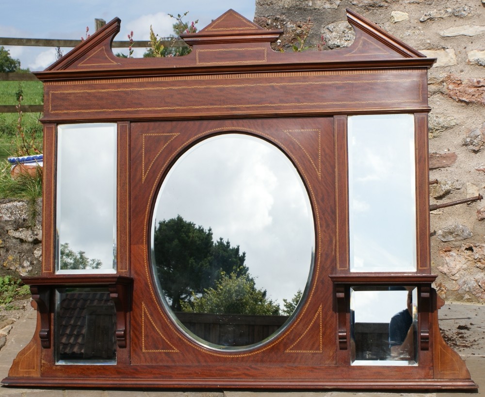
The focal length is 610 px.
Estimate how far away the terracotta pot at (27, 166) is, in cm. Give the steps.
Edge pixels: (7, 160), (42, 157)
Actual size ≈ 29.4 cm
Size in pixels = √((42 − 7)² + (160 − 157)²) = 35 px
Distance from the camera = focal length × actual size / size in pixels = 610 × 29.4 / 35 = 512.4 cm
